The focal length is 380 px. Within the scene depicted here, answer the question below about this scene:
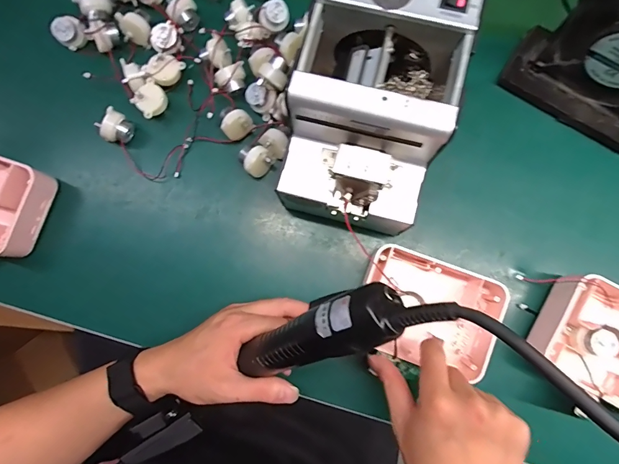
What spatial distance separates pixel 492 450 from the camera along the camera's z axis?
263 millimetres

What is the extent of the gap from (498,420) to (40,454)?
1.229 feet

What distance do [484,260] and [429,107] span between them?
20.2cm

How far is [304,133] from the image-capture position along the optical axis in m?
0.335

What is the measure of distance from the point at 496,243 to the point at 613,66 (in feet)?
0.627

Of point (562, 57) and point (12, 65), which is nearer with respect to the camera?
point (562, 57)

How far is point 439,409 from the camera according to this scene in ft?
0.889

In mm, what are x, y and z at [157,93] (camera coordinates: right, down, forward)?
(-165, -149, 404)

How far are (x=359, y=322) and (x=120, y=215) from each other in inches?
12.66

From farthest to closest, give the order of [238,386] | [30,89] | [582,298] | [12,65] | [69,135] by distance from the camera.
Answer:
[69,135] → [30,89] → [12,65] → [582,298] → [238,386]

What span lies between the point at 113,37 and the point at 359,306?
414 millimetres

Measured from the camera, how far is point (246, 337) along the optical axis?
330 millimetres

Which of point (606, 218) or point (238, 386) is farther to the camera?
point (606, 218)

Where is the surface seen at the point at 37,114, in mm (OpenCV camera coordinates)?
(-545, -236, 746)

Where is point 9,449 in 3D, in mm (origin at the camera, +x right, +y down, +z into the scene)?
(-253, 183, 314)

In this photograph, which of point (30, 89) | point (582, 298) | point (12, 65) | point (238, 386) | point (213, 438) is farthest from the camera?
point (30, 89)

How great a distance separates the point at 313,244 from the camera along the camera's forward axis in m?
0.408

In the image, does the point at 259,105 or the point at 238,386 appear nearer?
the point at 238,386

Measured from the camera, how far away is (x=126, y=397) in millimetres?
322

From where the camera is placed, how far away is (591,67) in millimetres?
362

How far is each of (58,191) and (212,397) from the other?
291mm

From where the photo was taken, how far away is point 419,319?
8.31 inches

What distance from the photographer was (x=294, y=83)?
275 millimetres
